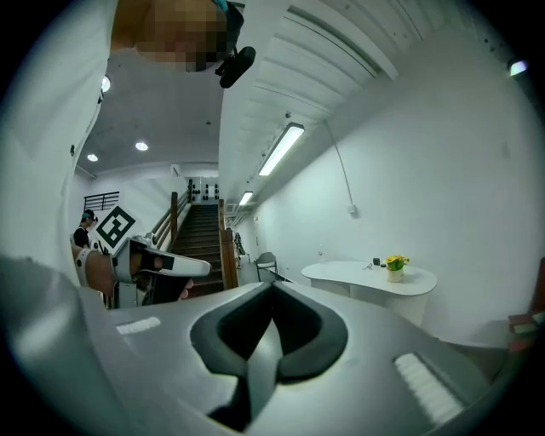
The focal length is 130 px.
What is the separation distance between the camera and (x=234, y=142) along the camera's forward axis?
179.7cm

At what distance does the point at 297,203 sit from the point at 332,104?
5.433 feet

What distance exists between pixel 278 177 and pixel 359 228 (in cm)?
219.3

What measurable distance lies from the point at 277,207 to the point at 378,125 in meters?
2.563

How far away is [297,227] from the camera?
2.419 metres

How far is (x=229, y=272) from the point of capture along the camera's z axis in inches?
63.88

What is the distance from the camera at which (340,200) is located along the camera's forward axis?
1478 millimetres

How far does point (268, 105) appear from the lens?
1.236m

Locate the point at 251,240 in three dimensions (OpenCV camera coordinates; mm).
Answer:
(-799, 906, 4883)

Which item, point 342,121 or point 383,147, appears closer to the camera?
point 383,147

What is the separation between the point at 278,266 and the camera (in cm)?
334.2

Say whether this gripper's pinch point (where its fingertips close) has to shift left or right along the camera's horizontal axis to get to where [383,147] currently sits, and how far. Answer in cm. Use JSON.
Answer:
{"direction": "right", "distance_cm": 105.5}

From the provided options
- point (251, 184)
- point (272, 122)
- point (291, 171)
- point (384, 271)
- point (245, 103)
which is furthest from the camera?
point (251, 184)

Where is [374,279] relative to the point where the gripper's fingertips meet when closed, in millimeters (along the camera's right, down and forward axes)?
(742, 400, 628)

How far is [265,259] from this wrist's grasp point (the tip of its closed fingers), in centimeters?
309.2

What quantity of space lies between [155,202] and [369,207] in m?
3.903

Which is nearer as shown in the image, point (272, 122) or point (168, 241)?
point (272, 122)

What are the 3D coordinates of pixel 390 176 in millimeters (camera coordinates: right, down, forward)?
(1067, -366, 896)

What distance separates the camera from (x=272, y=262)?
10.263 ft

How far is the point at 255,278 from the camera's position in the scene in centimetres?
354.5

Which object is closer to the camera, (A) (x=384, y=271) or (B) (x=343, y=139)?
(A) (x=384, y=271)

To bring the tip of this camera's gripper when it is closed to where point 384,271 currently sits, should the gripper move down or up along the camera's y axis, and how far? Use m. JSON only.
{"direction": "down", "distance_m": 0.385}

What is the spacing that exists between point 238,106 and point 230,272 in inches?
81.83

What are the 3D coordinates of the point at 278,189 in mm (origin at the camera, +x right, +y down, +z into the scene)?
(155, -657, 3014)

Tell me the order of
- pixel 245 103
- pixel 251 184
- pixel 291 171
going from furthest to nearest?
pixel 251 184
pixel 291 171
pixel 245 103

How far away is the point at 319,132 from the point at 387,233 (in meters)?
1.621

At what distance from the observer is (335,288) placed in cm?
100.4
